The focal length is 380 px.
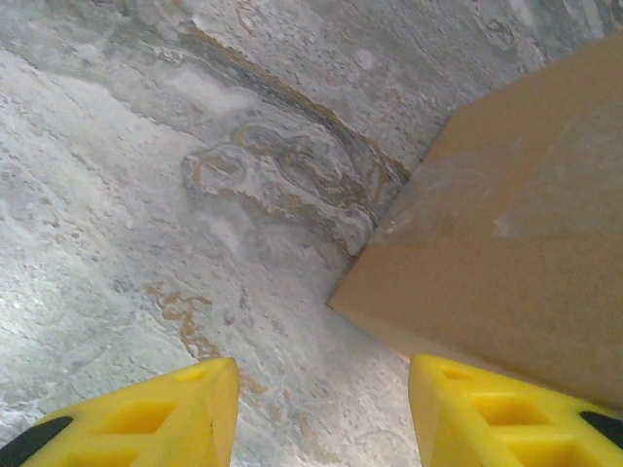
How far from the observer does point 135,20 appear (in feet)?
0.542

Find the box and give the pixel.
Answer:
(516, 234)

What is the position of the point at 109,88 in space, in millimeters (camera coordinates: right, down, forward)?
(-88, -62, 162)

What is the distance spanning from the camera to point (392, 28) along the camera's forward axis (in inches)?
8.04

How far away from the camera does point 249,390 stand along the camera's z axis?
17.7cm

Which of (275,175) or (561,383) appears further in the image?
(275,175)

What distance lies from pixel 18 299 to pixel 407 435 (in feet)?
0.633

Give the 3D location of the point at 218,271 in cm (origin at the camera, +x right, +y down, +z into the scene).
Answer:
(-4.4, 1.7, 17.4)

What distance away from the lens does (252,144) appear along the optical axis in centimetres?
18.0

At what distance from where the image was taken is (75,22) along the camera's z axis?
6.22 inches

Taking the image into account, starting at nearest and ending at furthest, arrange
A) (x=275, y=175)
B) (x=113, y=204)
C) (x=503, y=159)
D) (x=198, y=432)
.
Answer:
1. (x=198, y=432)
2. (x=503, y=159)
3. (x=113, y=204)
4. (x=275, y=175)

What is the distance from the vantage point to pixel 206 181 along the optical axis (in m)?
0.173

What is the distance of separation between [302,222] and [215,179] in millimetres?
45

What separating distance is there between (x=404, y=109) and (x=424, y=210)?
2.73 inches

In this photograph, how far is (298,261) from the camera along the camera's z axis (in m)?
0.186

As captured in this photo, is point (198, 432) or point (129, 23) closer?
point (198, 432)

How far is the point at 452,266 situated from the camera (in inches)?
4.91

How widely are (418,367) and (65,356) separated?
0.475 feet
